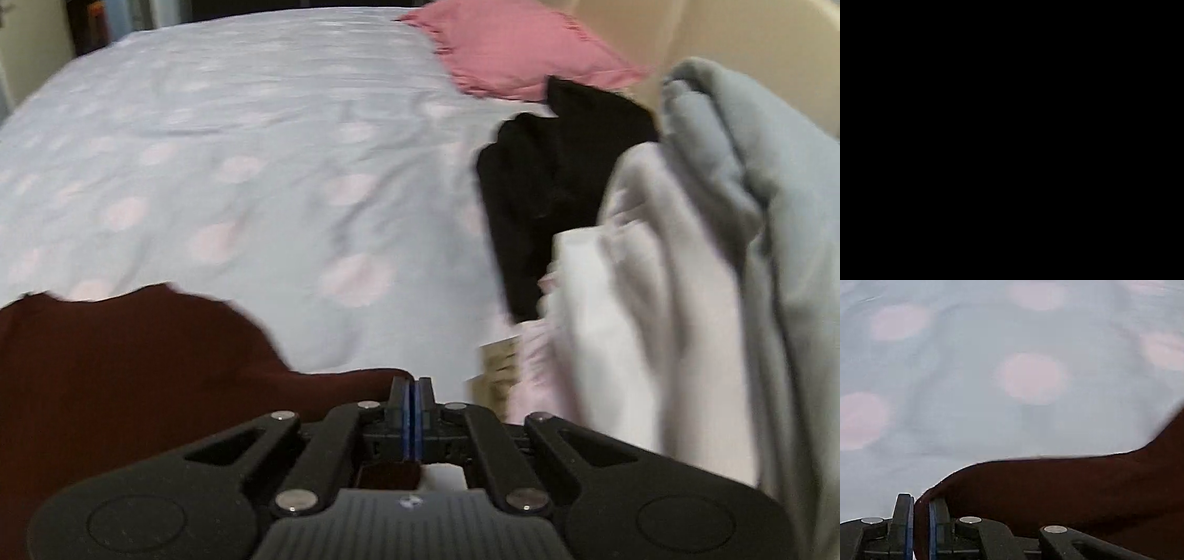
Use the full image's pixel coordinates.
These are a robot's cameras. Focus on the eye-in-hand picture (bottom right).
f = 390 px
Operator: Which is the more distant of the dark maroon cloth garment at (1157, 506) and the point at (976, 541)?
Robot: Comparing the dark maroon cloth garment at (1157, 506) with the point at (976, 541), the object at greater depth is the dark maroon cloth garment at (1157, 506).
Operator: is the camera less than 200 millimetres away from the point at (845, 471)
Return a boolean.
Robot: false
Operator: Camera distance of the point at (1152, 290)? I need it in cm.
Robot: The point at (1152, 290) has a depth from the camera of 53.5 centimetres.
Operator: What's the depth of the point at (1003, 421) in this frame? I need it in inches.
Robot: Seen from the camera, the point at (1003, 421) lies at a depth of 14.6 inches.
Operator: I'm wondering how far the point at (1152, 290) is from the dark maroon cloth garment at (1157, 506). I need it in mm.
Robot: The real-world distance between the dark maroon cloth garment at (1157, 506) and the point at (1152, 290) is approximately 349 millimetres.
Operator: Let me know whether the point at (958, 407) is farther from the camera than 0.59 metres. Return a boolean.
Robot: false
